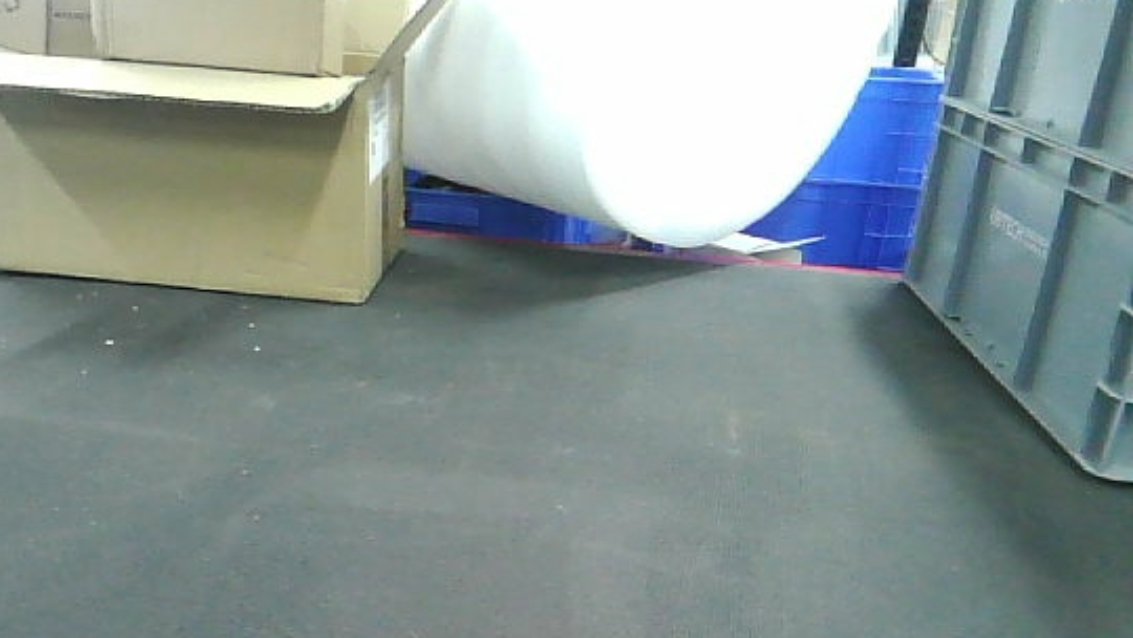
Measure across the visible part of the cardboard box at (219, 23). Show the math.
Actual span: about 27.8 cm
Endpoints: (93, 23), (343, 23)
Apparent span = 343 - 93 = 250 px
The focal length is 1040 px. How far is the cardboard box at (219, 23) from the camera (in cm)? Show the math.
Depth = focal length * actual span / apparent span = 1040 * 27.8 / 250 = 115.6 cm
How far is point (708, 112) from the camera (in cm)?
116.2
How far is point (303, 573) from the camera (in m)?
0.647
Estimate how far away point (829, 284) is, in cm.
123.4
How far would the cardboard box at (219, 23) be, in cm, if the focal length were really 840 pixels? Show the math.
Depth = focal length * actual span / apparent span = 840 * 27.8 / 250 = 93.4 cm
